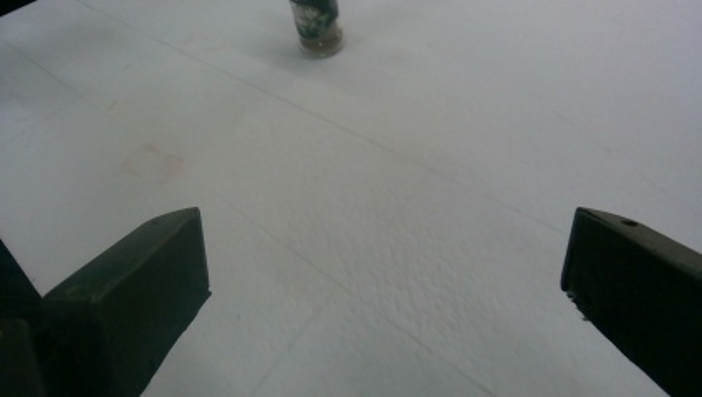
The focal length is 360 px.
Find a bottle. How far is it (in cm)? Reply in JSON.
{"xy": [318, 37], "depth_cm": 29.3}
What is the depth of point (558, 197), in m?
0.207
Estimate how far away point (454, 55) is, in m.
0.290
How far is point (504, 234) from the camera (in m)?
0.198
